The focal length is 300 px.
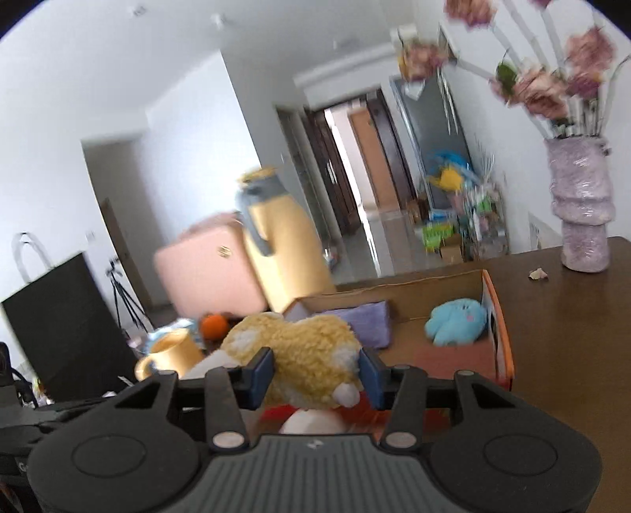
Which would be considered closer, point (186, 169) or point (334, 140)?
point (186, 169)

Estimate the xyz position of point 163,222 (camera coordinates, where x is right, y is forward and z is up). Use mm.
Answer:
(-2034, 3497, 815)

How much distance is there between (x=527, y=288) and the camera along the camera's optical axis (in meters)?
0.41

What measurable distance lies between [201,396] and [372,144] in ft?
16.75

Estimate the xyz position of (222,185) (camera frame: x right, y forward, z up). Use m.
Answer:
(-1.020, 2.971, 1.069)

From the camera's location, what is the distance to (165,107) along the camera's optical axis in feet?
9.02

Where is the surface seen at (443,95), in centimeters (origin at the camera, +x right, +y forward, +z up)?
(122.9, 222.0, 181.7)

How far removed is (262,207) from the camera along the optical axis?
20.17 inches

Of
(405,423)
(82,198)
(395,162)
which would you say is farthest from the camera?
(395,162)

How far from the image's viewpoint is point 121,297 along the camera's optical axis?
2375 millimetres

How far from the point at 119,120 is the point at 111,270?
1.91m

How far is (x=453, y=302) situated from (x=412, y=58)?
35.0 cm

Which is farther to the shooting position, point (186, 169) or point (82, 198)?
point (186, 169)

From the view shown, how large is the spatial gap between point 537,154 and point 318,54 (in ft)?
11.72

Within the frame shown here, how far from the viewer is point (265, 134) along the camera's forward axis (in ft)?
9.54

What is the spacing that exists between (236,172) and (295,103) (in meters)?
1.84

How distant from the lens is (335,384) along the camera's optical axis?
135 mm

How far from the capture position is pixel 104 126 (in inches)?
92.32

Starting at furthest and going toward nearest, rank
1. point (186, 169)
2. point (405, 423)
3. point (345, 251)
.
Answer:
point (345, 251) > point (186, 169) > point (405, 423)

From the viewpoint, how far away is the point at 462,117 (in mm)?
2150

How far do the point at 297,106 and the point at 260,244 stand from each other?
4.23 metres

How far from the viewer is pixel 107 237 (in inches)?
96.70

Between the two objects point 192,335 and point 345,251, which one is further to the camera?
point 345,251
